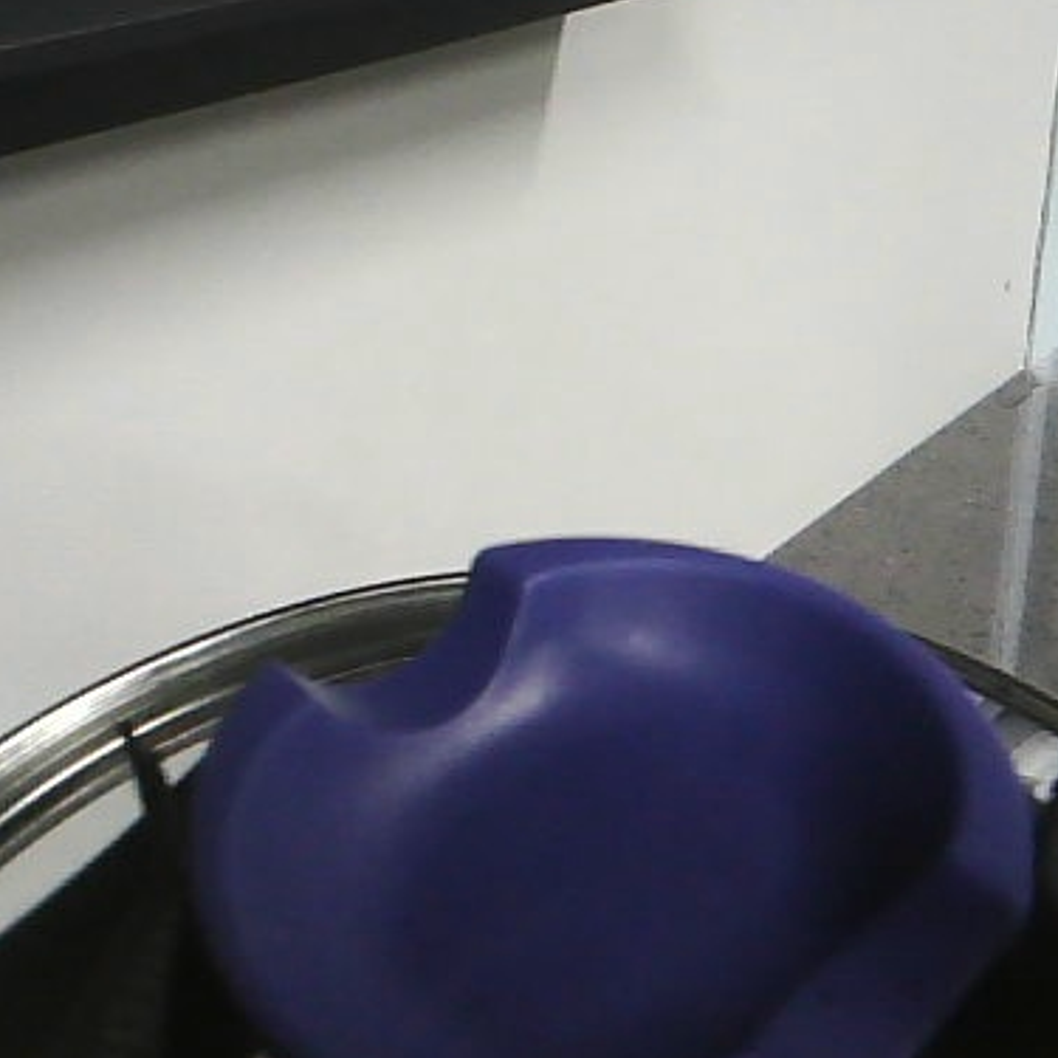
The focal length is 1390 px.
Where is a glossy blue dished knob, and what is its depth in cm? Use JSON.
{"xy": [607, 887], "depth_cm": 9.6}
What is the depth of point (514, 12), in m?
0.363
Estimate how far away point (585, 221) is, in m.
0.506
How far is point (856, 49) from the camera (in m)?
0.606
